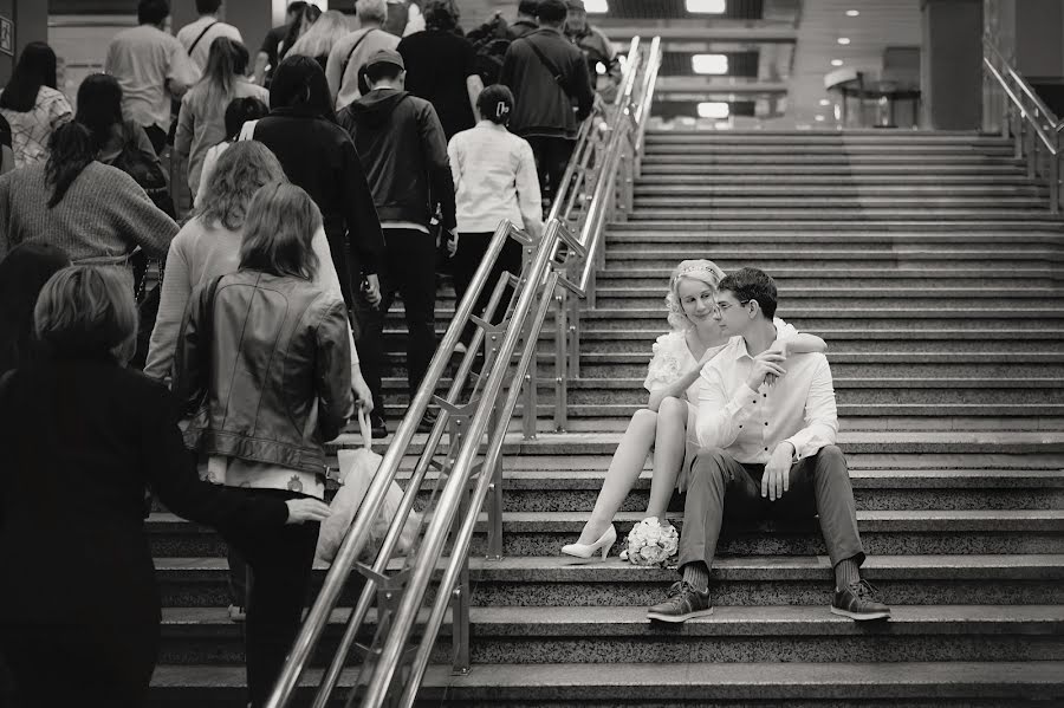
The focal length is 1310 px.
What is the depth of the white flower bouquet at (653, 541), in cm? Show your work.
Edge pixels: (620, 553), (677, 552)
Physical size ≈ 20.1 cm
Apparent size = √((677 − 620)² + (553 − 552)²) = 57 px
Distance = focal length × physical size / apparent size = 1310 × 20.1 / 57 = 461.9 cm
